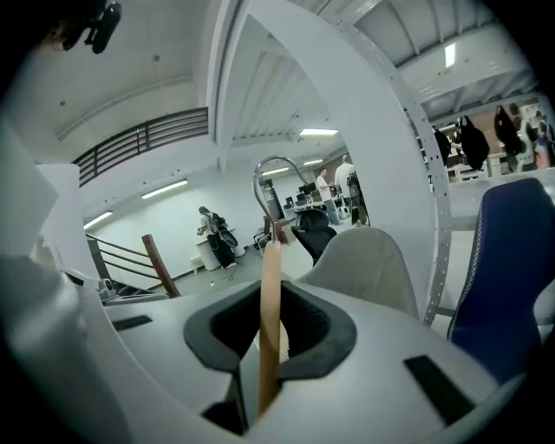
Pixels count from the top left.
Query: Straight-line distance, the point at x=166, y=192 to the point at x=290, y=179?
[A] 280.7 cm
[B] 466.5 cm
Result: B
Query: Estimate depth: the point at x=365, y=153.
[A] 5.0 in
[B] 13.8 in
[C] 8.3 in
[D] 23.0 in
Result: B
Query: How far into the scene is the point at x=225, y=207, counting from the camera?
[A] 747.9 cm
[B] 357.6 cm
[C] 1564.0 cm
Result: B
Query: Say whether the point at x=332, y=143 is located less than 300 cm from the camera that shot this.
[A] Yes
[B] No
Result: B
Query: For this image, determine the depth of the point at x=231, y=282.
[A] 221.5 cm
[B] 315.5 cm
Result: A
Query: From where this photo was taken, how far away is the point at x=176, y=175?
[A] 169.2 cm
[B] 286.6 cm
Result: B
